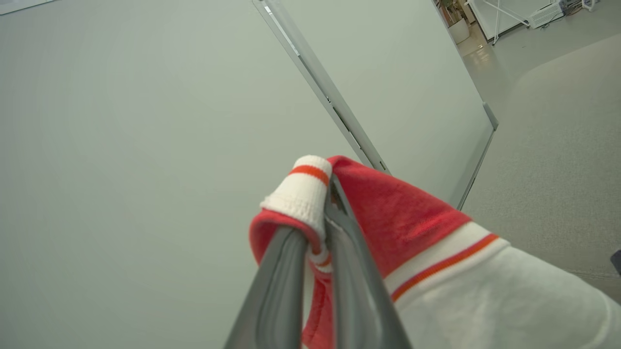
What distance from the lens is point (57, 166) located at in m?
0.363

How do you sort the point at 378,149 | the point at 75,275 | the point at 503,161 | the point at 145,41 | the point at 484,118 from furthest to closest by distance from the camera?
1. the point at 484,118
2. the point at 378,149
3. the point at 503,161
4. the point at 145,41
5. the point at 75,275

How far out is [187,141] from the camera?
0.483 m

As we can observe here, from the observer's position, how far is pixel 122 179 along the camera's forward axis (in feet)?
1.348

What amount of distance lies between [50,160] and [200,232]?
0.891ft

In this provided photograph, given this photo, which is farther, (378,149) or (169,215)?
(378,149)

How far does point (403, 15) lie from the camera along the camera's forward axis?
3.344 feet

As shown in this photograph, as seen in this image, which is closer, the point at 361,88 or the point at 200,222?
the point at 200,222

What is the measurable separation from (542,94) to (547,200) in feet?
1.797

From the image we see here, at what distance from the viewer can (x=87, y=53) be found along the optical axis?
1.327ft

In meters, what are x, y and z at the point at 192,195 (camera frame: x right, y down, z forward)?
(-0.240, 0.057, 0.474)

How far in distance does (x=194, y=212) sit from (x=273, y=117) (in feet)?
0.966

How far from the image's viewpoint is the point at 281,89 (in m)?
0.638

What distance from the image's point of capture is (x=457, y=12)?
144.76 inches

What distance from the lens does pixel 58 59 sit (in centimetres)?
37.9

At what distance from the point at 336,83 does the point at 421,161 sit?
45.9 cm

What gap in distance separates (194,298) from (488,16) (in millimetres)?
4355

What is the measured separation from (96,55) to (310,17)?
0.577 metres

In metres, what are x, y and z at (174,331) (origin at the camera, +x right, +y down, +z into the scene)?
(-0.253, 0.306, 0.421)

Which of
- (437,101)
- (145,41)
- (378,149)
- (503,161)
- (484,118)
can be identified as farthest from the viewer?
(484,118)

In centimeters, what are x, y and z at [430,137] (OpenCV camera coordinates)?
(49.7, -12.3, 97.5)

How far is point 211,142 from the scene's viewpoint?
511 mm

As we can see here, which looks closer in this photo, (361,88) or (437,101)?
(361,88)
